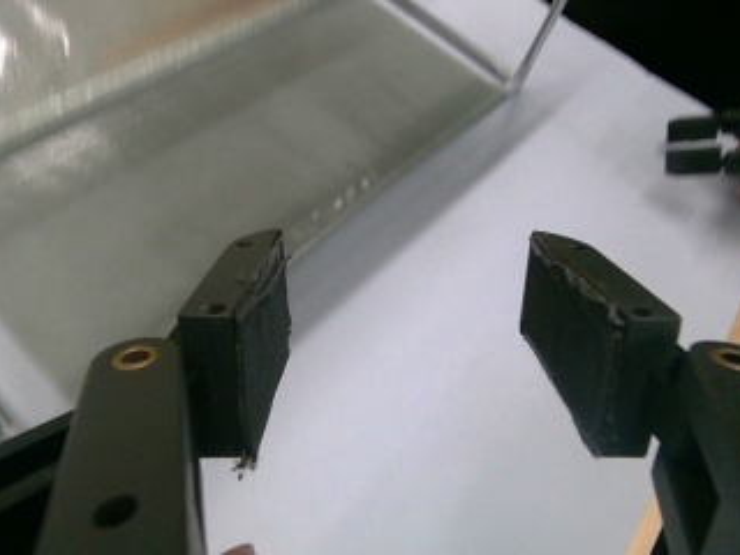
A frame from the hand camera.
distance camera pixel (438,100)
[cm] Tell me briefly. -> The range from the camera to pixel (438,100) is 45 centimeters.
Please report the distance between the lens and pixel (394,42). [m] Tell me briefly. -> The camera sees pixel (394,42) at a depth of 0.48 meters.
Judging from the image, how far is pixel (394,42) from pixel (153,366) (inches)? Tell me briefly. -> Taking depth into account, pixel (394,42) and pixel (153,366) are 19 inches apart.
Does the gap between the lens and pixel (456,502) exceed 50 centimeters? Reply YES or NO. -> NO
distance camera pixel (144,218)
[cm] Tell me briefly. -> Along the camera's viewing axis, pixel (144,218) is 34 centimeters out.
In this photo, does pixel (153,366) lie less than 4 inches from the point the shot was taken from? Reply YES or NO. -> YES
